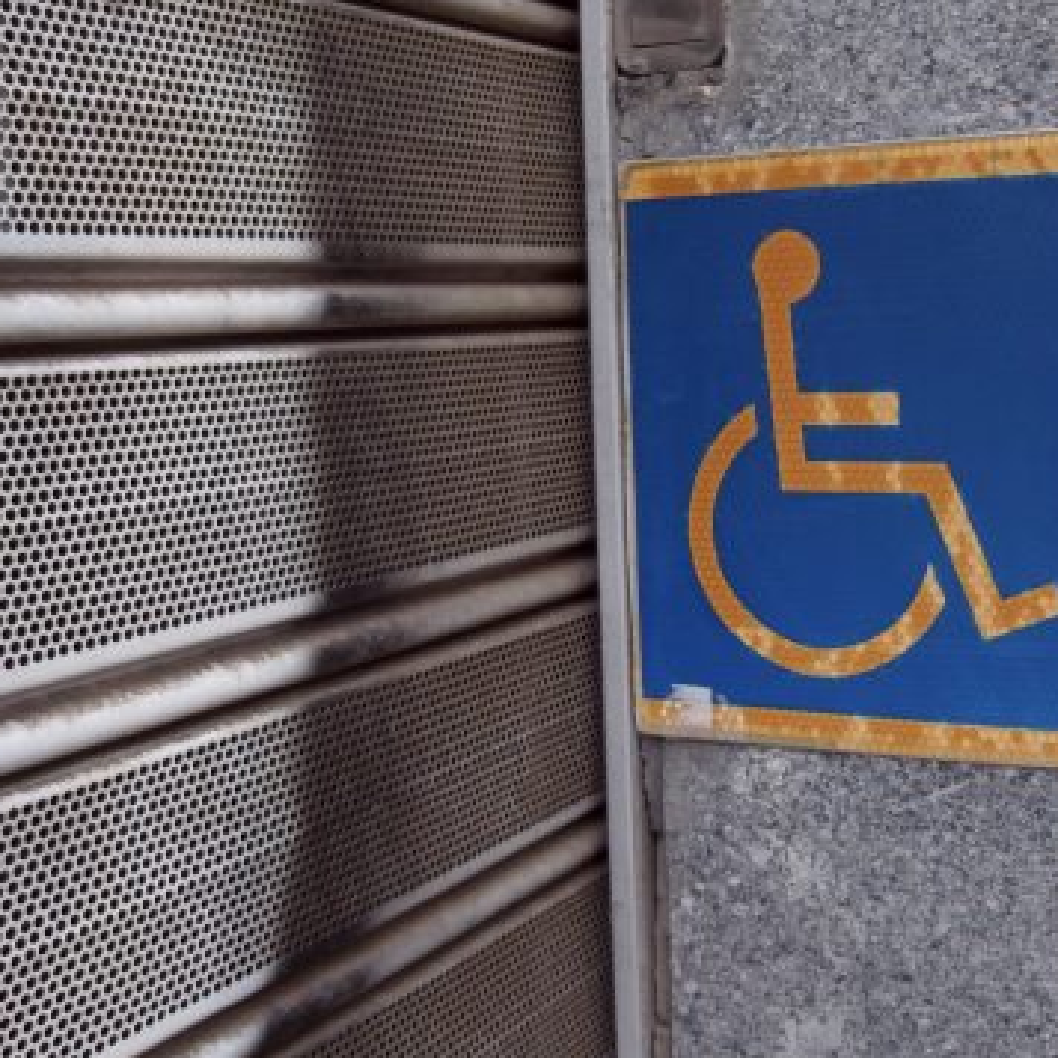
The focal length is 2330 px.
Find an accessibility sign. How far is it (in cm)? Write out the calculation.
Position in the image: (907, 450)
Edge pixels: (878, 147), (937, 753)
Apparent span = √((937 - 878)² + (753 - 147)²) = 609 px
Real span ≈ 21.0 cm
Depth = focal length × real span / apparent span = 2330 × 21.0 / 609 = 80.3 cm
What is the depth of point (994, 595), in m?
0.791
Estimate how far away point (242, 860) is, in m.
0.719
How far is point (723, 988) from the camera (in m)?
0.866
